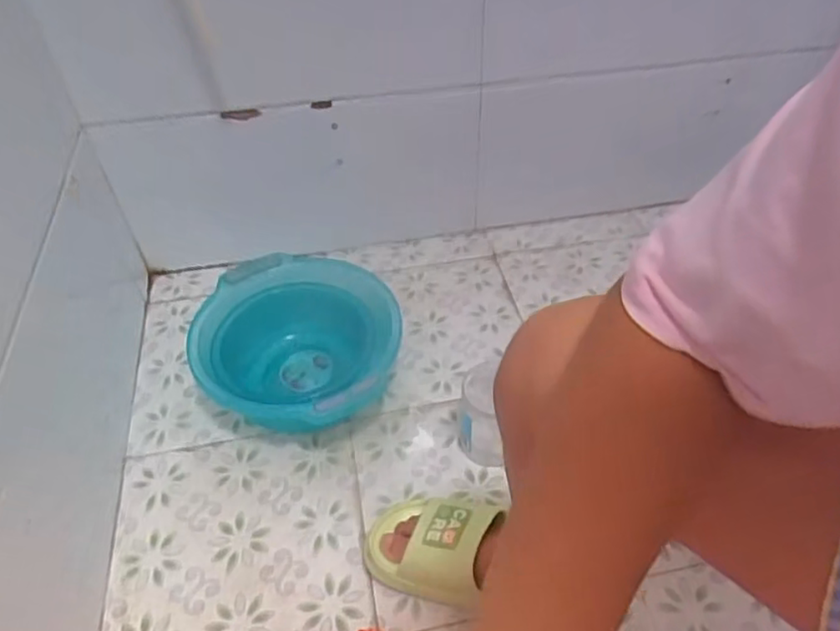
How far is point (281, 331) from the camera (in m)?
0.868
